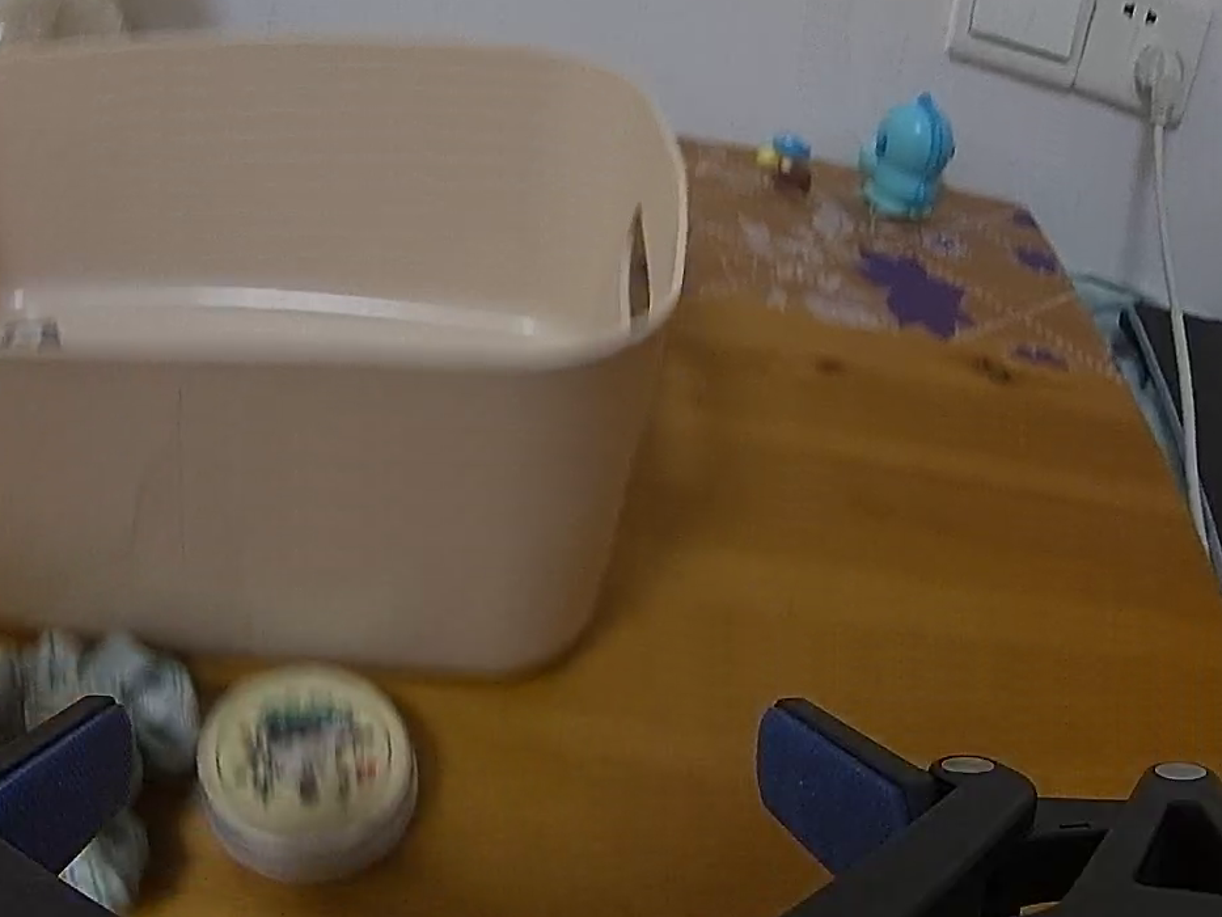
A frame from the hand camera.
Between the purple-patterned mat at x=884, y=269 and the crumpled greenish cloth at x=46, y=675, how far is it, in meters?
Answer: I get 0.435 meters.
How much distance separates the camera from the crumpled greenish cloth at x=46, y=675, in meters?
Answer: It's about 0.240 meters away.
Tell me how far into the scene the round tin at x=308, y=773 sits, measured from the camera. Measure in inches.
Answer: It's 9.0 inches away.
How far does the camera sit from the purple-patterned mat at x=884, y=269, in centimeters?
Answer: About 47.1 centimeters.
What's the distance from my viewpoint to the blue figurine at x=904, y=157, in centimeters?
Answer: It's roughly 49.5 centimeters from the lens.
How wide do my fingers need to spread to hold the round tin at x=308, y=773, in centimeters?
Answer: Maybe 5.5 centimeters.
